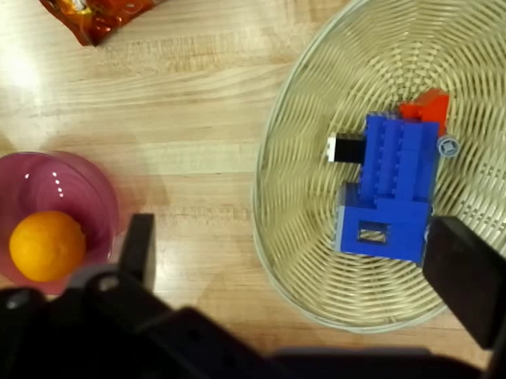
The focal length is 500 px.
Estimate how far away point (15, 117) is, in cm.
40.9
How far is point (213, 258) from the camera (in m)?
0.408
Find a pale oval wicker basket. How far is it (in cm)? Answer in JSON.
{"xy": [305, 159], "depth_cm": 34.3}
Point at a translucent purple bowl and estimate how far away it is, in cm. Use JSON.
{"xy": [59, 182], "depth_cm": 41.4}
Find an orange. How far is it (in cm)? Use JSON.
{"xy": [46, 247], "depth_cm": 36.3}
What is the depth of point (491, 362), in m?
0.084
